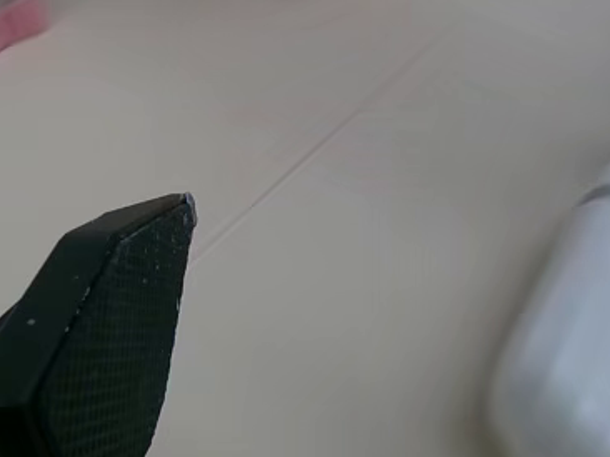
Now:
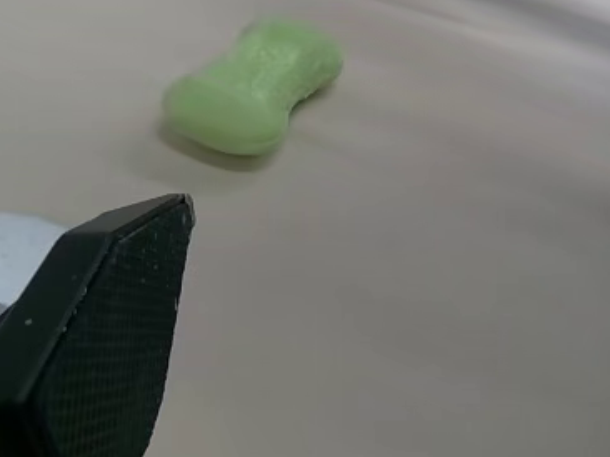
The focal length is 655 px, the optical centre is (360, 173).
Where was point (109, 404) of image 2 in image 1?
on the gripper
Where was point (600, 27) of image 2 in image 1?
out of view
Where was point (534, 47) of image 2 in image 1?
out of view
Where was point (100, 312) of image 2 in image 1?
on the gripper
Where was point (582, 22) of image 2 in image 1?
out of view
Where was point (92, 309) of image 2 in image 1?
on the gripper
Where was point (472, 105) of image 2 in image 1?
out of view
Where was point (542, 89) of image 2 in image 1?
out of view
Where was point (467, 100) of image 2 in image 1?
out of view
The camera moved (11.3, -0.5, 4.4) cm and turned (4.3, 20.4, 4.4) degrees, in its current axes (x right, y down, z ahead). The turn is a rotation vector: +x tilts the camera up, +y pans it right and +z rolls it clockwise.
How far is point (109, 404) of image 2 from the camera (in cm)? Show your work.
In image 1: it moves with the camera, so can't triangulate
Depth ≈ 7.0 cm
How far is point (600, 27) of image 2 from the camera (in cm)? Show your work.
In image 1: out of view, so can't triangulate
Depth ≈ 43.4 cm
